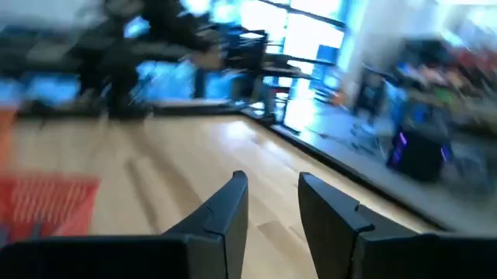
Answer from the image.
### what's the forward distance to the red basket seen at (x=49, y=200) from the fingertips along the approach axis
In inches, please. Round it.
6 inches.

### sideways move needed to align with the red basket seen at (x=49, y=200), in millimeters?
Left: 255 millimeters.

